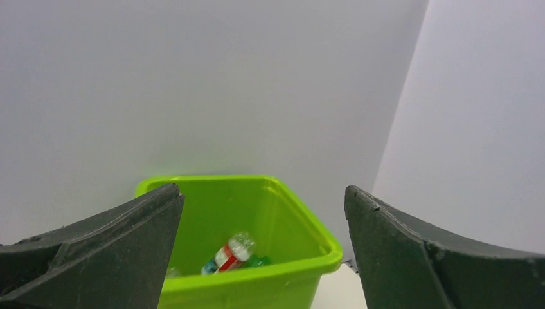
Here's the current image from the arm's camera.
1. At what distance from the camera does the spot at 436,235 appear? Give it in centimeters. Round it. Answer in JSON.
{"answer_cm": 8}
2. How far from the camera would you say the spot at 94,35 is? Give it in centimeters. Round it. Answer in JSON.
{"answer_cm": 43}
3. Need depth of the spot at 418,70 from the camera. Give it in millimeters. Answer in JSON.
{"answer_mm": 777}
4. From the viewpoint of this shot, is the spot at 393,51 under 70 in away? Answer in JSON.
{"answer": true}
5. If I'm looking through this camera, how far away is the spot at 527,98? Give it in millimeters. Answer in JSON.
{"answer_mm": 580}
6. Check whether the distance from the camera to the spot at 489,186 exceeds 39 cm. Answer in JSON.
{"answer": true}
